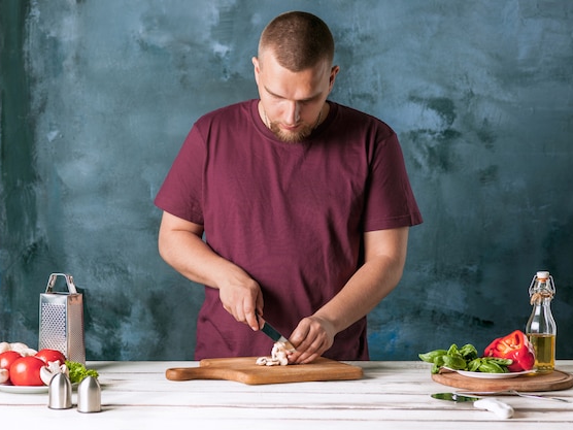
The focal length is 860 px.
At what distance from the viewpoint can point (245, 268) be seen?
250 centimetres

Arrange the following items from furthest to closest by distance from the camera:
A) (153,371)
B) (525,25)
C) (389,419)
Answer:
(525,25), (153,371), (389,419)

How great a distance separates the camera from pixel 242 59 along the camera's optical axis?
13.0 feet

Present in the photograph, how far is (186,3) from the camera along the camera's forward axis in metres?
3.97

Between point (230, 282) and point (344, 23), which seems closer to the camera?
point (230, 282)

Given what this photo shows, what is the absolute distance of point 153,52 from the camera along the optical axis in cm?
398

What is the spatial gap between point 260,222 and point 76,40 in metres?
1.91

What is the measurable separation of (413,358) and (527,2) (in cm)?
171

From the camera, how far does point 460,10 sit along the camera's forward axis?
12.9 feet

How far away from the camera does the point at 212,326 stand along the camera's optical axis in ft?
8.42

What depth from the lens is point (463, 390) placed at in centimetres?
194

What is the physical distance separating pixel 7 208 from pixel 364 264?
7.06 ft

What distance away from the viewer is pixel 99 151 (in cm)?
400

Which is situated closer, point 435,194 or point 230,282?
point 230,282

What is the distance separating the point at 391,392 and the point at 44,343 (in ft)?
2.76

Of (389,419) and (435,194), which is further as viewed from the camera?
(435,194)

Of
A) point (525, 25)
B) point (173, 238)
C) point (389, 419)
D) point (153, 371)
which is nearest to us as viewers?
point (389, 419)

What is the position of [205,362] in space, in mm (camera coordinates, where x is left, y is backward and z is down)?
(201, -2129, 367)

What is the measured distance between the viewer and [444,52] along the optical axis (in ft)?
12.9

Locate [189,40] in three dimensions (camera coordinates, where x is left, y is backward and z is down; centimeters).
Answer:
(45, -398, -81)

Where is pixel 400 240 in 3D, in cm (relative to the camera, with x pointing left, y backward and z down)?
(-34, -254, 8)

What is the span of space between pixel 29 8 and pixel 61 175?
0.79 m

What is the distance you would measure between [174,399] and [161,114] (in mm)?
2352
